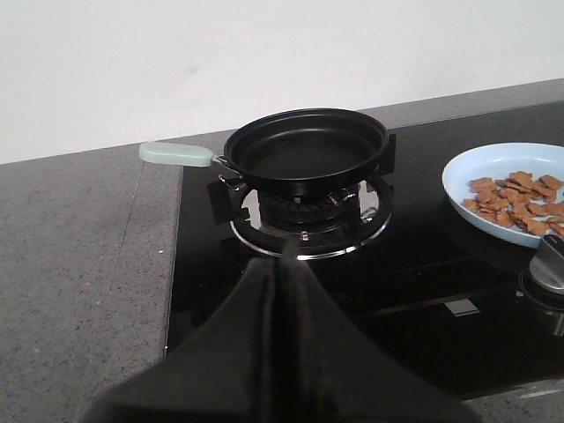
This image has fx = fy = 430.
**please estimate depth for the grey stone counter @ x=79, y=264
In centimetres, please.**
44.7 cm

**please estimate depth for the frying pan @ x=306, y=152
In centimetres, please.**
47.9 cm

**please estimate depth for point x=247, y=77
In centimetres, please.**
67.4 cm

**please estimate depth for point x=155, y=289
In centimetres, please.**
40.4 cm

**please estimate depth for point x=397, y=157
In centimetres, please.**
56.9 cm

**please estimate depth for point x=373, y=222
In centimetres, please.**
43.6 cm

